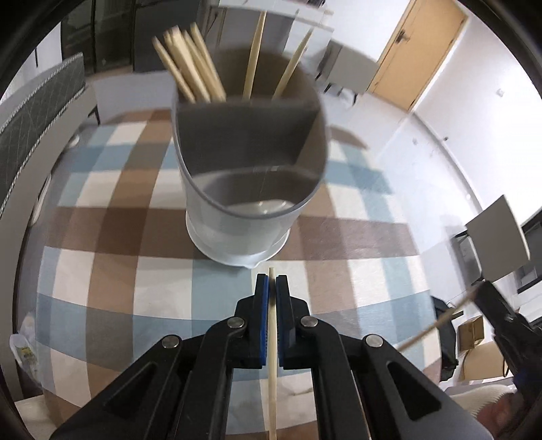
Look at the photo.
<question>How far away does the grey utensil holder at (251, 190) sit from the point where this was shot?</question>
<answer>14.2 centimetres</answer>
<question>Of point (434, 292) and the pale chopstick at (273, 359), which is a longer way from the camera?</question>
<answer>point (434, 292)</answer>
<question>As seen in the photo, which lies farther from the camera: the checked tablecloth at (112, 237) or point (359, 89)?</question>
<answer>point (359, 89)</answer>
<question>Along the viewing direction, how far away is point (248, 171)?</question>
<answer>13.5 centimetres</answer>
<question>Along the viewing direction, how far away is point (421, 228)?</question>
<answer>89.5 centimetres</answer>
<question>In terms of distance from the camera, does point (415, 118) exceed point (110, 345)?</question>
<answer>yes</answer>
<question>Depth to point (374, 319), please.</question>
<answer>22.6 centimetres</answer>
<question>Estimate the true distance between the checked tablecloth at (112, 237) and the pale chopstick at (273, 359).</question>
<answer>21.5 centimetres</answer>
